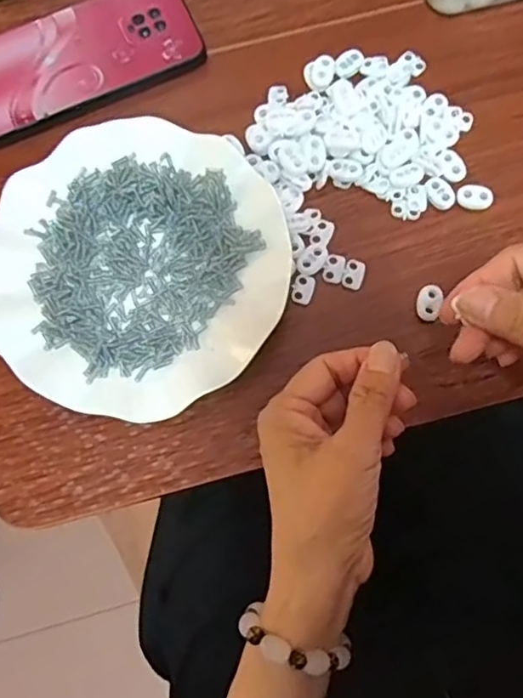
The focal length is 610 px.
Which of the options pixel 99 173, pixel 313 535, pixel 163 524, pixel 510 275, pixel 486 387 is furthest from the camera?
pixel 163 524

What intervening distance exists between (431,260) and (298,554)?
0.701ft

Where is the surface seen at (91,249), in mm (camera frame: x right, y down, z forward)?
(-107, -62, 396)

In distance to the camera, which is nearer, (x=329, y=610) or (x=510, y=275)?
(x=329, y=610)

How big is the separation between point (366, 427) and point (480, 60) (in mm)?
292

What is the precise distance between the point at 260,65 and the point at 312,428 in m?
0.28

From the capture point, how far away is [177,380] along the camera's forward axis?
36.1 cm

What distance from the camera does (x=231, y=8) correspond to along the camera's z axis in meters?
0.45

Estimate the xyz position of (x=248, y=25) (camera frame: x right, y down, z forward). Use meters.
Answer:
(-0.009, -0.229, 0.447)

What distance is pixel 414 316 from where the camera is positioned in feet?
1.24

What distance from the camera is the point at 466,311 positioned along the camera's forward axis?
300 millimetres

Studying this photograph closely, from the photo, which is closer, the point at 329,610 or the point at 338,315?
the point at 329,610

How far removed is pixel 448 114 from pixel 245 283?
0.583 ft

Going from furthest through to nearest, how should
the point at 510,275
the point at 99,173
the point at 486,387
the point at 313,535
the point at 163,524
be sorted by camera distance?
the point at 163,524, the point at 99,173, the point at 486,387, the point at 510,275, the point at 313,535

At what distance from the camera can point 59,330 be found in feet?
1.24

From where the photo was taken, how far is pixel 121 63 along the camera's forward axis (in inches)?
16.92

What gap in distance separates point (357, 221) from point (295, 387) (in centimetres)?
14.3

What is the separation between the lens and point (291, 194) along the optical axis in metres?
0.40

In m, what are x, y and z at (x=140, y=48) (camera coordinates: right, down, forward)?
(-0.082, -0.204, 0.431)

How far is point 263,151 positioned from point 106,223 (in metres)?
0.11

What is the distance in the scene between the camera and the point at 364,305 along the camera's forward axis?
38.4cm

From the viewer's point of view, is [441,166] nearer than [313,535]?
No

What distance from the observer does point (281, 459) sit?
0.29 m
